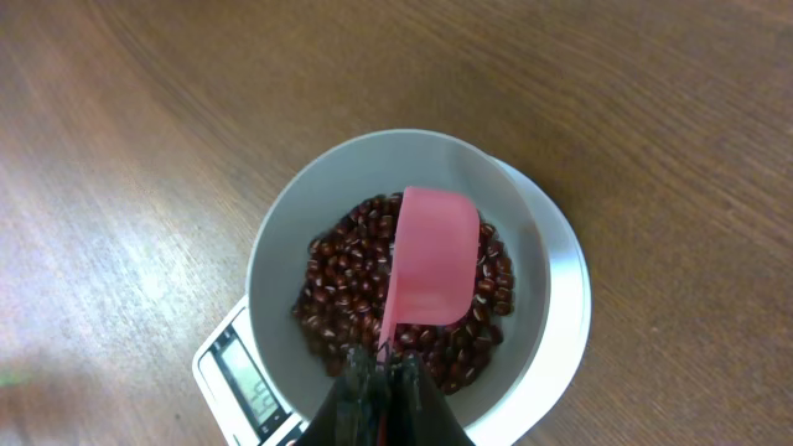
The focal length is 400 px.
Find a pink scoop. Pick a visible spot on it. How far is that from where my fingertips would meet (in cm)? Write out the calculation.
Where the fingertips would meet: at (392, 370), depth ≈ 9.5 cm
Pink scoop: at (436, 243), depth ≈ 12.3 cm
Forward = object depth - fingertip depth = 12.3 - 9.5 = 2.8 cm
Right of the fingertips ≈ 1.4 cm
Down from the fingertips ≈ -2.8 cm
Straight-line distance = √(forward² + right² + down²) = √(2.8² + 1.4² + (-2.8)²) = 4.2 cm
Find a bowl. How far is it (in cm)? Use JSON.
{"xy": [389, 160], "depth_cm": 18.2}
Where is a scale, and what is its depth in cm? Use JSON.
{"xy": [257, 419], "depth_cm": 22.9}
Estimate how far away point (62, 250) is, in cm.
35.0
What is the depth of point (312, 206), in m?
0.189
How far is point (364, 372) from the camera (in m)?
0.077
